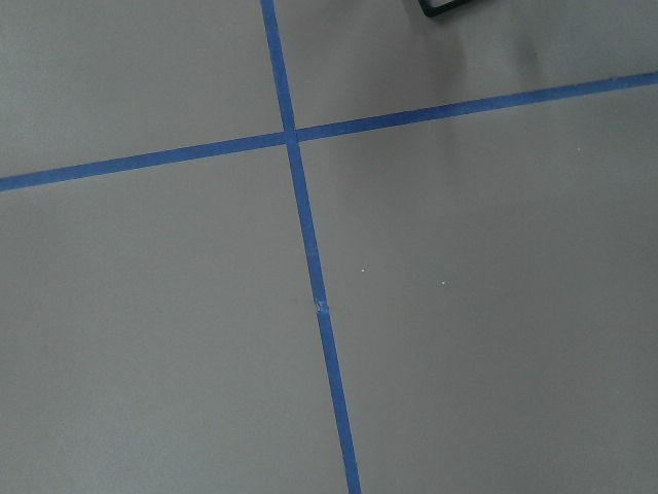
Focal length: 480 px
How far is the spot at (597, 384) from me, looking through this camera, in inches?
Its depth is about 15 inches.
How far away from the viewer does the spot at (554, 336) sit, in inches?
The depth is 15 inches.
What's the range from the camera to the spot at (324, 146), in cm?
Depth: 38 centimetres.
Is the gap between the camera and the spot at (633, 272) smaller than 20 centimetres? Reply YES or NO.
NO
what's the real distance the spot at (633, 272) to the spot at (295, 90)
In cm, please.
Somewhere around 31 centimetres.
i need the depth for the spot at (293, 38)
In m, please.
Roughly 0.37 metres from the viewpoint.
